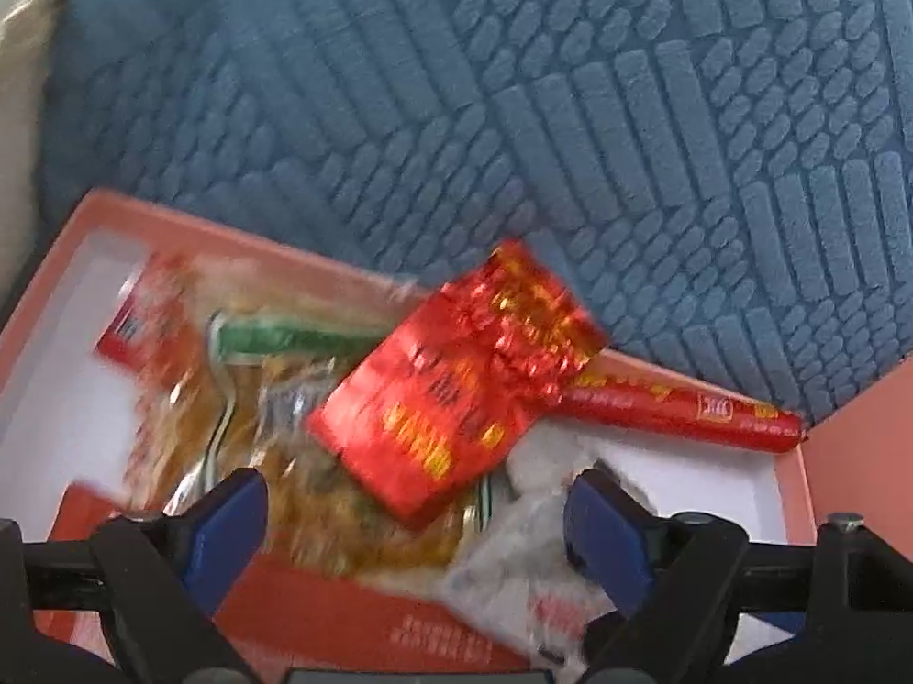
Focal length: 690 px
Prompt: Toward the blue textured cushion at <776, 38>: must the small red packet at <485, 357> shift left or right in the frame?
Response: Right.

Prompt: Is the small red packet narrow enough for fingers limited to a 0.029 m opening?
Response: No.

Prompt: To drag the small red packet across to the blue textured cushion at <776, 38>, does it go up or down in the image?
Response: Up.

